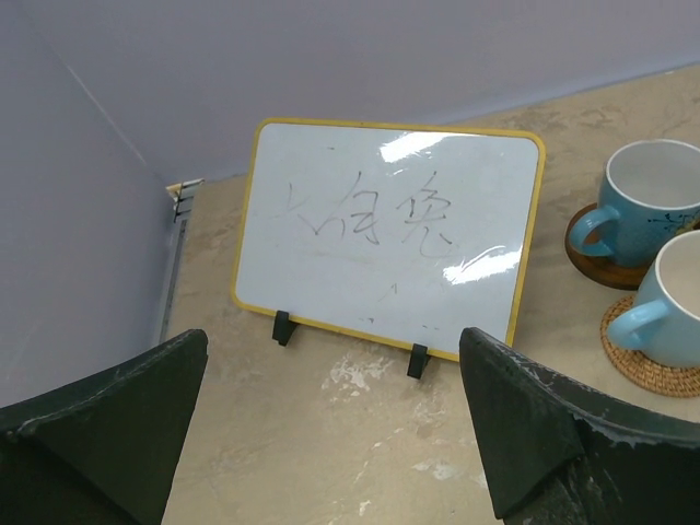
Lining my fingers up with the woven coaster located at x=645, y=372 takes a sideways move of 26.2 cm to the right.
The gap from the gripper tips to the light blue cup located at x=650, y=188 is around 38.3 cm.
The forward offset of the woven coaster located at x=645, y=372 from the gripper's fingertips along the tool axis is 9.6 cm.
